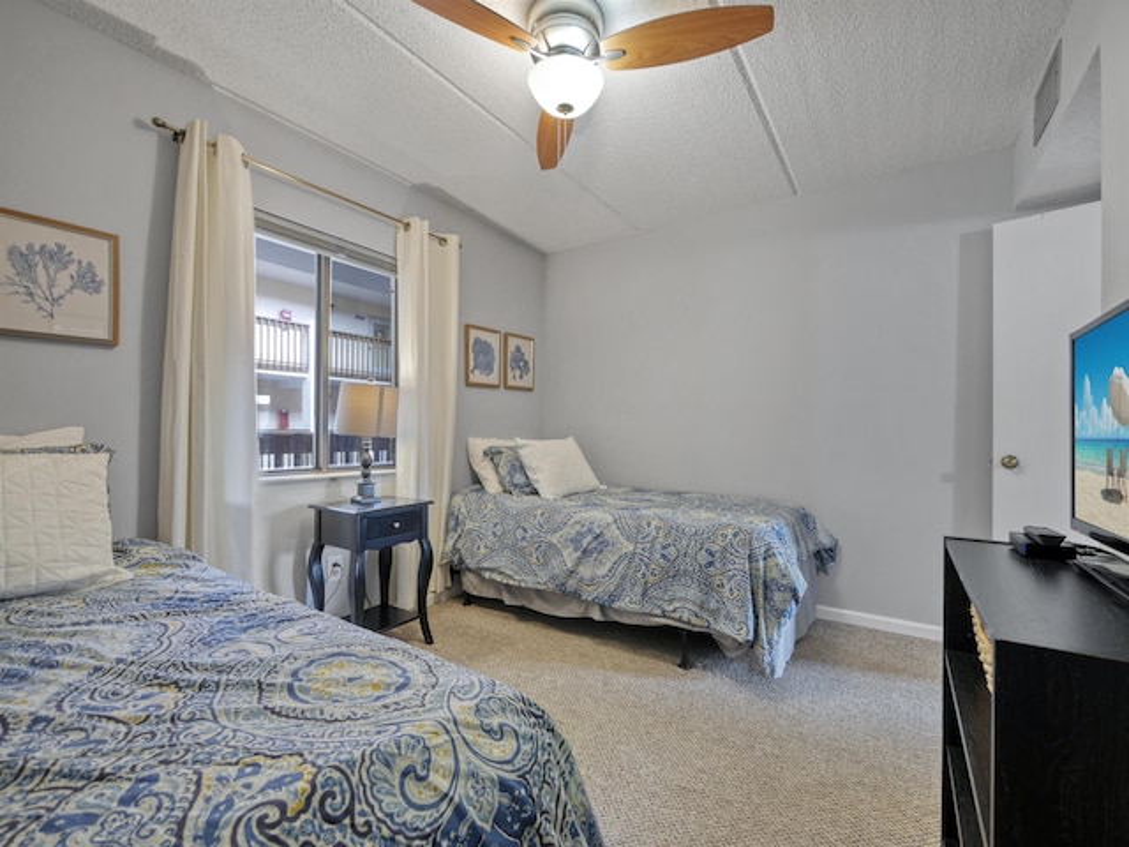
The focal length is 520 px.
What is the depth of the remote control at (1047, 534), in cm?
124.6
